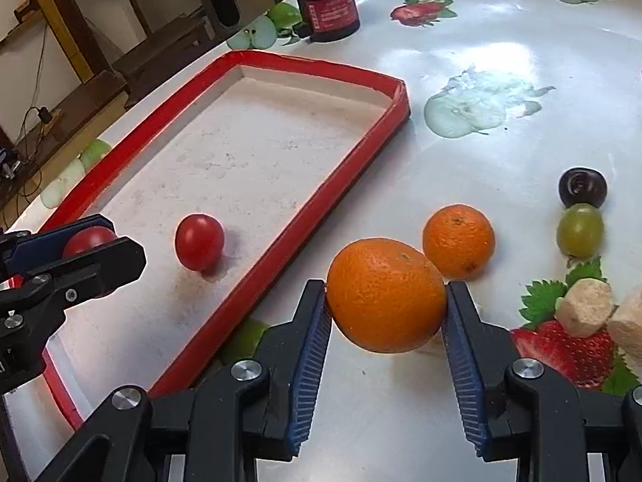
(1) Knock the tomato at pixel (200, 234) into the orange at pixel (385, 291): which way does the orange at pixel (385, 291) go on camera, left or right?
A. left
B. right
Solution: B
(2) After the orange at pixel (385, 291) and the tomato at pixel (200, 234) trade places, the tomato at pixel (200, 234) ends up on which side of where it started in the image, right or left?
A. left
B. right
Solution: B
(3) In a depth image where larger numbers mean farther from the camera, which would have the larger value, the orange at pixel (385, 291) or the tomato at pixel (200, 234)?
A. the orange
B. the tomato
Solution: B
